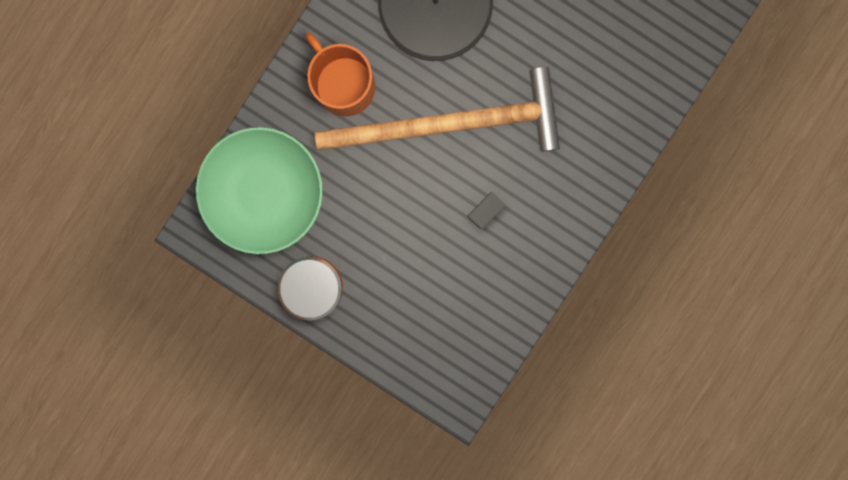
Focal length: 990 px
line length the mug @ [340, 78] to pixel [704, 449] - 135 centimeters
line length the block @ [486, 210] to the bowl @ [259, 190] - 31 centimeters
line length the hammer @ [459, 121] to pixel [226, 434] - 120 centimeters
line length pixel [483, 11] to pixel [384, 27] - 13 centimeters
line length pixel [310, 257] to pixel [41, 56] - 122 centimeters
